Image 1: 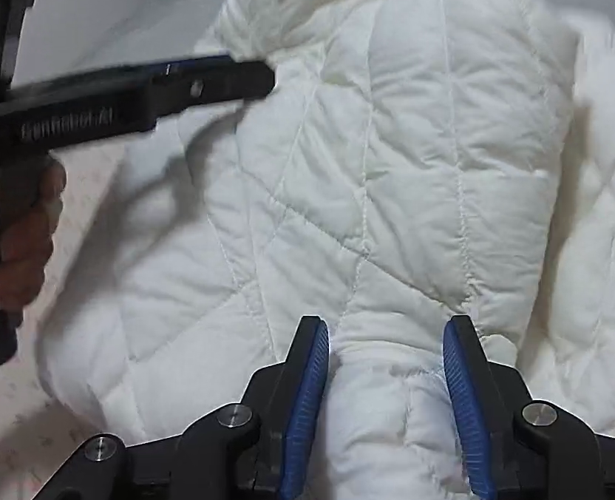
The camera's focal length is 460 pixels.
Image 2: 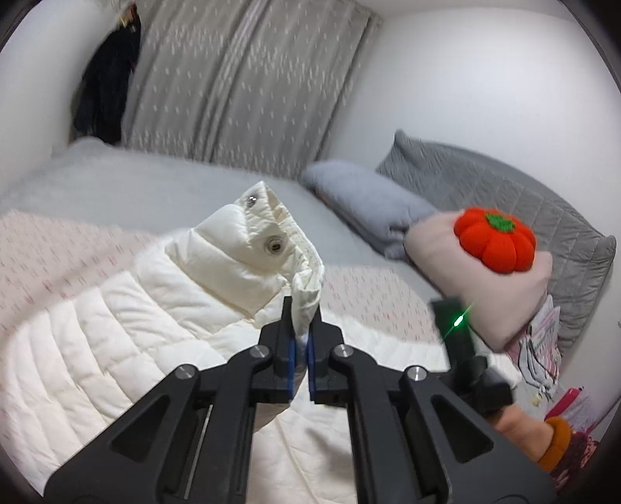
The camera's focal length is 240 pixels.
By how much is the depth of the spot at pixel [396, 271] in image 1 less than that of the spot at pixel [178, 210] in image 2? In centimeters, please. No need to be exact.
45 cm
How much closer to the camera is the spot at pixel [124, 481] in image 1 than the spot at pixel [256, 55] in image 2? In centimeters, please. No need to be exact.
151 cm
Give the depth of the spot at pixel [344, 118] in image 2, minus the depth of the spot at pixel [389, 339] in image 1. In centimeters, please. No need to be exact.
209 cm
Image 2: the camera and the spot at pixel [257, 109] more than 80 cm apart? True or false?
True
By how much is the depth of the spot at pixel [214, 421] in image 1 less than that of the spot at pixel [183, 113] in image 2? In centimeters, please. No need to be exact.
162 cm
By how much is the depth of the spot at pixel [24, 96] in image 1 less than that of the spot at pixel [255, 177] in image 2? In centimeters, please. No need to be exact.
101 cm
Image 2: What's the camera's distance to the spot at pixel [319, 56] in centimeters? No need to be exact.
175 cm
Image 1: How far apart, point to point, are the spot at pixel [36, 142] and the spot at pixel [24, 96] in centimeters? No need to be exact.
2 cm
